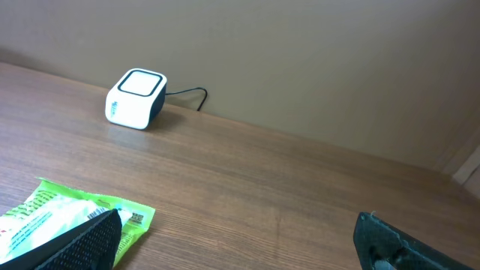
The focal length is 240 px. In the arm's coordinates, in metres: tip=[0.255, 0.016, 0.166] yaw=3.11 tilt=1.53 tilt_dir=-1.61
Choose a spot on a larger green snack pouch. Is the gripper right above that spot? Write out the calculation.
Larger green snack pouch: at (58, 206)
Spot straight below the gripper: below the image
Error right in the image ≈ -0.158 m
Error up in the image ≈ 0.119 m
Image right, in the arm's axes = (cos(yaw), sin(yaw)) = (cos(3.11), sin(3.11)) = (-1.000, 0.032)
Image up, in the arm's axes = (-sin(yaw), cos(yaw)) = (-0.032, -1.000)
Move = error right × image right + error up × image up = -0.158 × (-1.000, 0.032) + 0.119 × (-0.032, -1.000) = (0.154, -0.124) m
New position = tip + move = (0.255, 0.016) + (0.154, -0.124) = (0.409, -0.108) m
Length of the move = √(0.154² + (-0.124)²) = 0.198 m
Lined up (within 0.02 m)? 0.198 ≥ 0.02, so no
